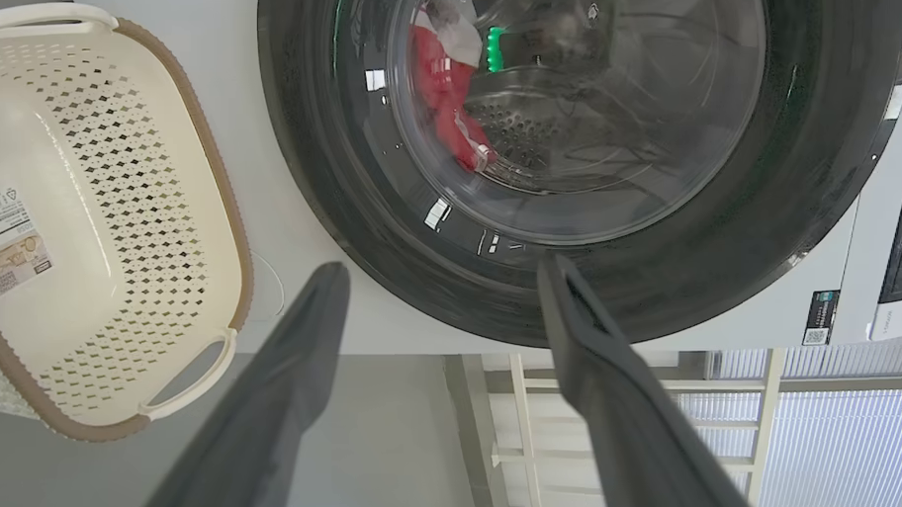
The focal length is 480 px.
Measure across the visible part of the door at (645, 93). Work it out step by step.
True size ~ 45.8 cm
Opposite edges: (266, 93), (893, 93)
Apparent size = 893 - 266 = 627 px
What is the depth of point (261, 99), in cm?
44.6
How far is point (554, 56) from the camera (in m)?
0.438
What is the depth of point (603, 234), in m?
0.419
